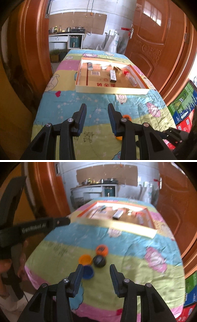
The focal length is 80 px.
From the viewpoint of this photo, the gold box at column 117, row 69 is 0.371 m away.
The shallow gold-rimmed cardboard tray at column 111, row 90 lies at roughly 0.250 m from the camera.
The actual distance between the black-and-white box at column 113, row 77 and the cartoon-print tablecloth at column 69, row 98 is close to 0.194 m.
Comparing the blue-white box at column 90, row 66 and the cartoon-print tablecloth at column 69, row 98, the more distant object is the blue-white box.
